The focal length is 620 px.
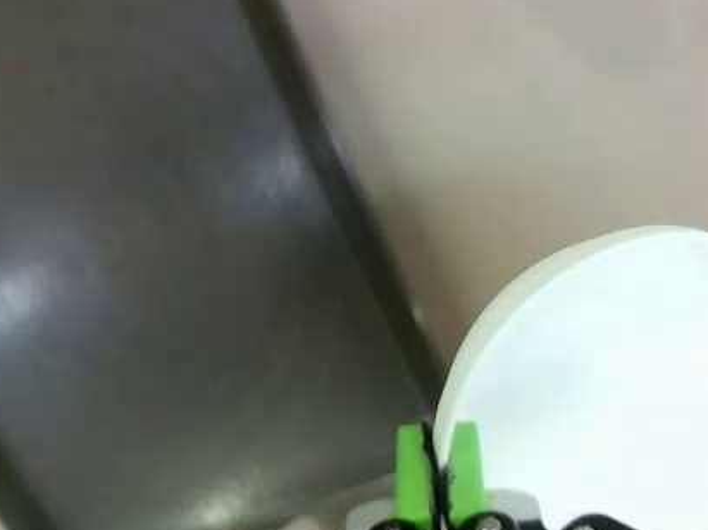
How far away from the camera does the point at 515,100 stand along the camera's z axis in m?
0.279

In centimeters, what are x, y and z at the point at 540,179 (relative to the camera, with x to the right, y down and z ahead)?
(8.9, -4.1, 28.9)

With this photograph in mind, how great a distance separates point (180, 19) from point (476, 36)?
0.458 ft

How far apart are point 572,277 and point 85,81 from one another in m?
0.249

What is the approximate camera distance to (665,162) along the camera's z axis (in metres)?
0.286

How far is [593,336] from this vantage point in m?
0.141

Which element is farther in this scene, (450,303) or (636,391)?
(450,303)

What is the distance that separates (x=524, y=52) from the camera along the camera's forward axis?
0.273 m

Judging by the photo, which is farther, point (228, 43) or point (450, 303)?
point (450, 303)

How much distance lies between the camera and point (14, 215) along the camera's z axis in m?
0.295

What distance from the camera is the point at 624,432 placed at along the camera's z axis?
0.151 m

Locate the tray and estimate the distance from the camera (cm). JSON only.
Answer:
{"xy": [88, 228], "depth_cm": 29.6}

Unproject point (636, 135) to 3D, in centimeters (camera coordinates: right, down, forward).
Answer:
(13.9, -6.4, 28.2)

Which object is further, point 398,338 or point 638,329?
point 398,338

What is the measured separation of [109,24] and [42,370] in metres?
0.188

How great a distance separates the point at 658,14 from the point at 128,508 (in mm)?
402

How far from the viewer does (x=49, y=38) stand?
0.892 ft

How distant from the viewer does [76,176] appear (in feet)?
0.949
